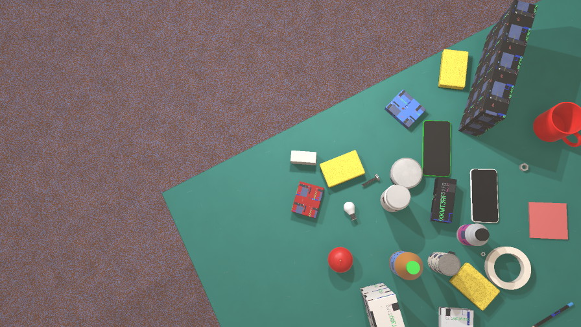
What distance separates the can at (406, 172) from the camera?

1.25 m

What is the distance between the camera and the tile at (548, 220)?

1.23 m

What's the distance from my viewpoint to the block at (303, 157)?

1.27 m

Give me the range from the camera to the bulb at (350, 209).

1.25 m

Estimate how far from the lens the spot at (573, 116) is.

1.21 m

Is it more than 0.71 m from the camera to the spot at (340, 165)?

yes

